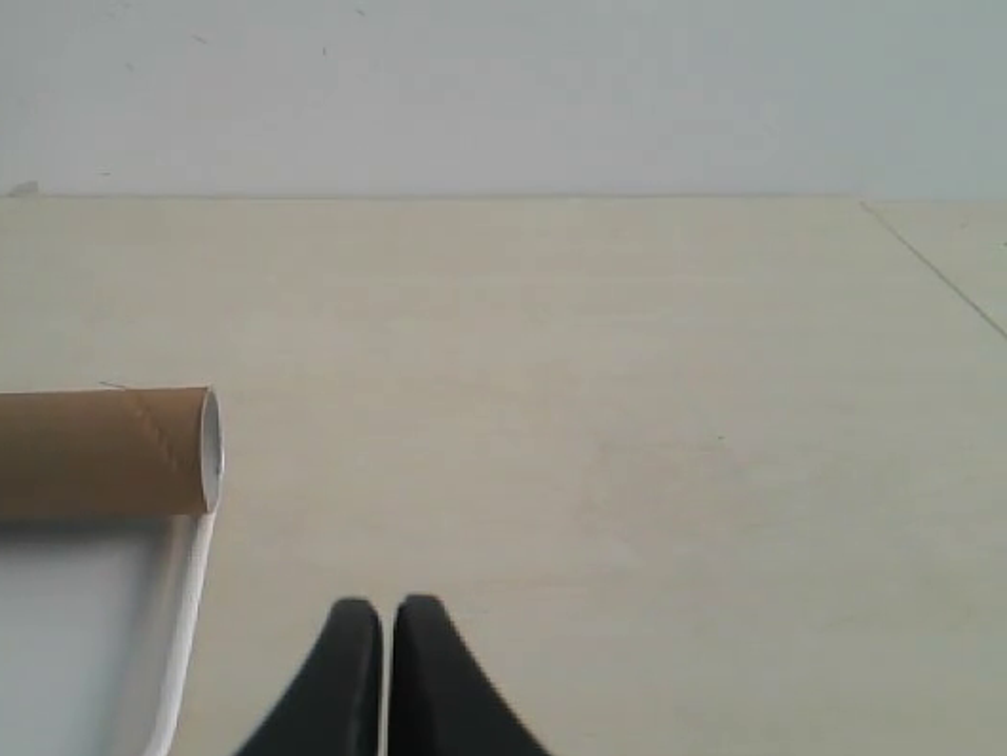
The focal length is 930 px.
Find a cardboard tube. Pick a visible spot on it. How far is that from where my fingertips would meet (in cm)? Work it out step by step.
Where the fingertips would meet: at (392, 664), depth ≈ 12.0 cm
Cardboard tube: at (126, 453), depth ≈ 34.5 cm
Ahead = object depth − fingertip depth = 34.5 − 12.0 = 22.5 cm
Right of the fingertips ≈ -9.9 cm
Down from the fingertips ≈ -1.8 cm
Straight-line distance = √(ahead² + right² + down²) = √(22.5² + (-9.9)² + (-1.8)²) = 24.6 cm
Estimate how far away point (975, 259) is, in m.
0.605
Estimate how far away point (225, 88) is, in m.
0.612
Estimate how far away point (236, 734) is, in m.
0.309
